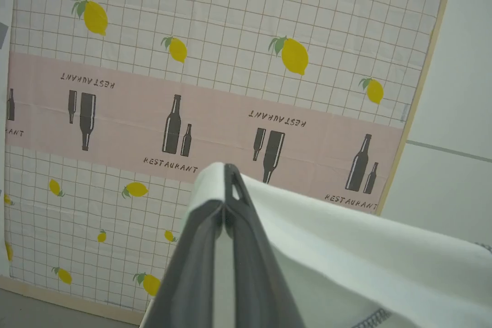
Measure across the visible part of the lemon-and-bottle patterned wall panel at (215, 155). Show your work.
True size ≈ 127.3 cm
Edge pixels: (6, 155), (393, 155)
Apparent size = 393 − 6 = 387 px
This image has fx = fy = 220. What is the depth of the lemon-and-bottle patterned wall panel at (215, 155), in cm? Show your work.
Depth = focal length × true size ÷ apparent size = 220 × 127.3 ÷ 387 = 72.4 cm
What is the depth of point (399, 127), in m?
0.67
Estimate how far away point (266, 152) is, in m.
0.70
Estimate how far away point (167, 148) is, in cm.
71.2
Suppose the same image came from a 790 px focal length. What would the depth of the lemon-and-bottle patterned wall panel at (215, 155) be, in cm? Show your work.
Depth = focal length × true size ÷ apparent size = 790 × 127.3 ÷ 387 = 259.9 cm
